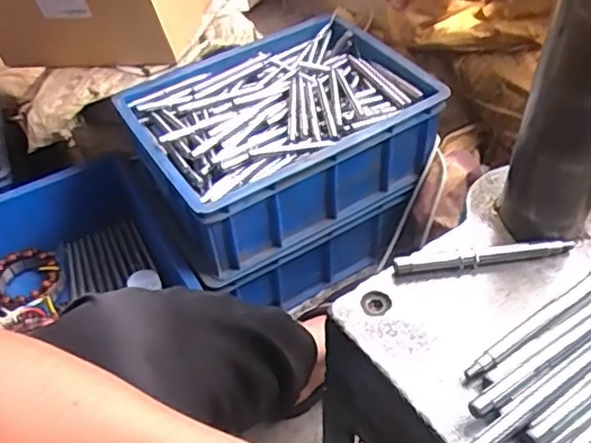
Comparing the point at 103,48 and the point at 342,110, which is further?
the point at 103,48

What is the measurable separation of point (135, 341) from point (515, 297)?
26.3 centimetres

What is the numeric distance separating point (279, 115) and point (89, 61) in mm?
359

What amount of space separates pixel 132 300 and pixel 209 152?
17.49 inches

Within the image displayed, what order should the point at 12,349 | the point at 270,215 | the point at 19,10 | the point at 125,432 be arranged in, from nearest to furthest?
the point at 125,432 → the point at 12,349 → the point at 270,215 → the point at 19,10

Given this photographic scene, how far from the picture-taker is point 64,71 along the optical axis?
990mm

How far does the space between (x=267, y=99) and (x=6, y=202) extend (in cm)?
45.4

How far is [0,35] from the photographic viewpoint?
1011 mm

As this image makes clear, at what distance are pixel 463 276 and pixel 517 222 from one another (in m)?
0.062

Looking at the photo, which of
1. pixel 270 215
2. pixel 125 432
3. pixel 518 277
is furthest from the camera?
pixel 270 215

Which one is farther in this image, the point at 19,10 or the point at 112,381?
the point at 19,10

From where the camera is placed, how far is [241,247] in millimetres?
863

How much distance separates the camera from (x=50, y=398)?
308 mm

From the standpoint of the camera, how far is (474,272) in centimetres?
46.4

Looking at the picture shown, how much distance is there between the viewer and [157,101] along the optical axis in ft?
3.066

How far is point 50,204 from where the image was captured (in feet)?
3.378

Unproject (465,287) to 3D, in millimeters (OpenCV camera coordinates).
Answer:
(125, 48, 459)

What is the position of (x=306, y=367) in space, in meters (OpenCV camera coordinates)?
(0.013, 0.174, 0.747)

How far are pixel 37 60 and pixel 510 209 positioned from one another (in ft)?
2.803

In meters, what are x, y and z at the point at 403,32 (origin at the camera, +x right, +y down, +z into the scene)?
(0.187, -0.328, 1.080)

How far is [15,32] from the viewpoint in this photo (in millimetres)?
995

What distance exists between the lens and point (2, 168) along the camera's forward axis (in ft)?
3.446

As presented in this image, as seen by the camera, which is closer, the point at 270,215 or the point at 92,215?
the point at 270,215
